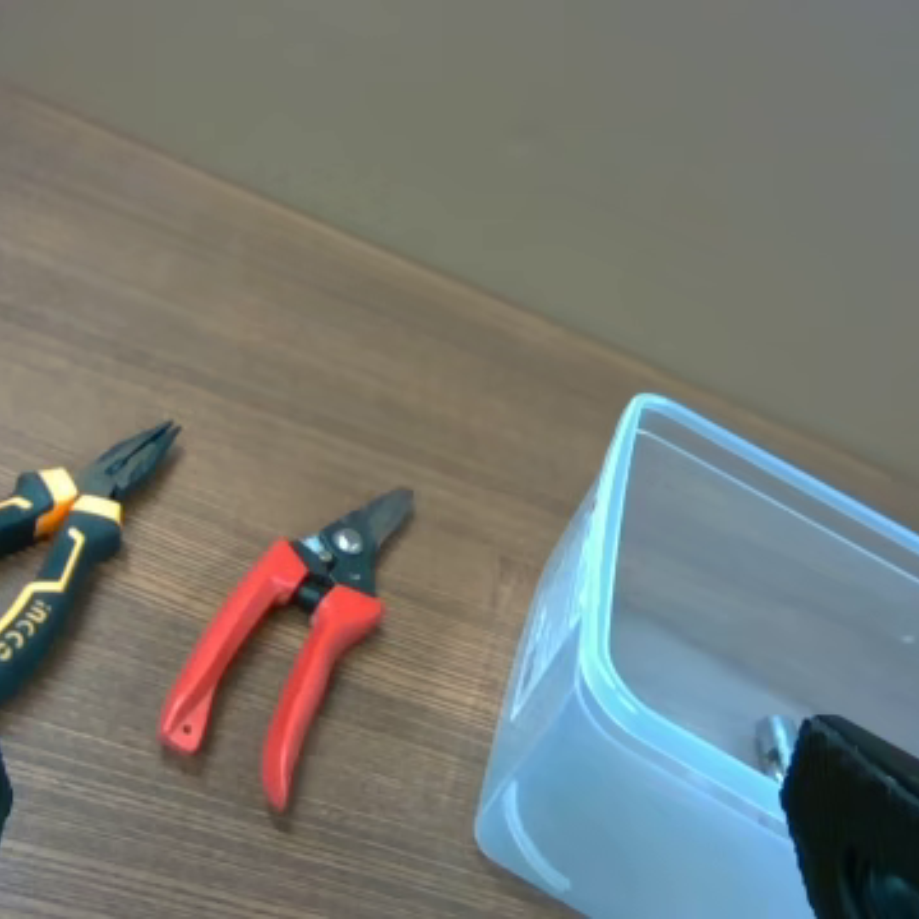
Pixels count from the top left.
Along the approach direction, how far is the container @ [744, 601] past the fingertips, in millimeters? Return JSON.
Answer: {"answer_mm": 235}
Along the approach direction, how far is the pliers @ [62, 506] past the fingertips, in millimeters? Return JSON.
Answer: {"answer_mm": 182}
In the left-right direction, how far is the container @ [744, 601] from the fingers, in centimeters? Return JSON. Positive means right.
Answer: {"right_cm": 15.3}
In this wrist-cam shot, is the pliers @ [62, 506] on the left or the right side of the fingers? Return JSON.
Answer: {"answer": "left"}
